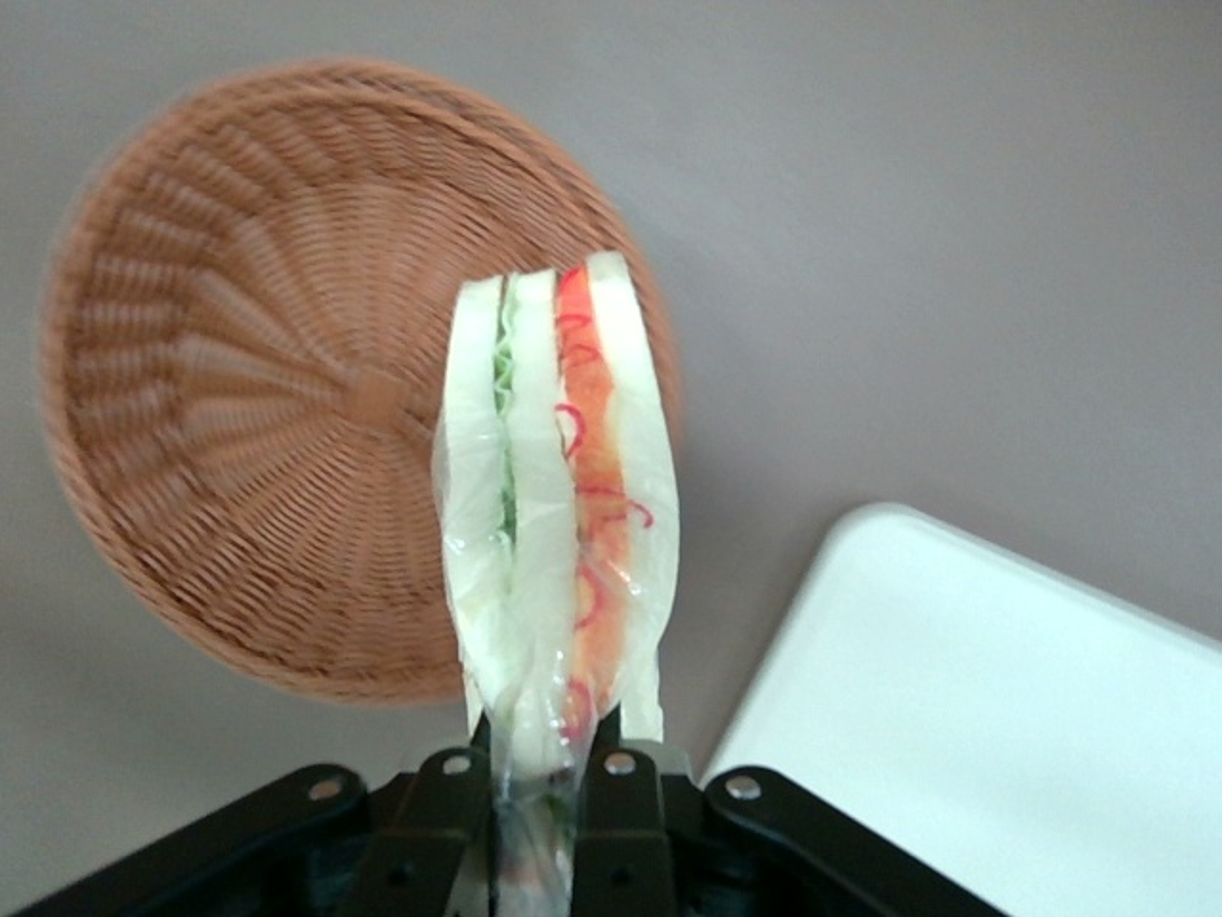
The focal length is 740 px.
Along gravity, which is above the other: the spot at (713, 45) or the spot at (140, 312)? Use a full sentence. The one that's higher is the spot at (140, 312).
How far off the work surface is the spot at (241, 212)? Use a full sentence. Measured up from the work surface, the spot at (241, 212) is at 1.6 cm.
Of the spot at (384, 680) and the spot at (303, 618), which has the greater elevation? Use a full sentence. Of the spot at (384, 680) and the spot at (303, 618), the spot at (384, 680) is higher.
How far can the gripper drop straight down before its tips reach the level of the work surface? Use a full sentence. The fingertips are 23.8 cm off the work surface.
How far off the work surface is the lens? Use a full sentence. The camera is 38.7 cm above the work surface.
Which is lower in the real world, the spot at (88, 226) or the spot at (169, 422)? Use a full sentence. Of the spot at (88, 226) and the spot at (169, 422), the spot at (169, 422) is lower.
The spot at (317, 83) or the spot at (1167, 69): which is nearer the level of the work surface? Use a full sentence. Of the spot at (317, 83) and the spot at (1167, 69), the spot at (1167, 69) is lower.
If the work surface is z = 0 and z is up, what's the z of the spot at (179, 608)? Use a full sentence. The spot at (179, 608) is 5.2 cm above the work surface.
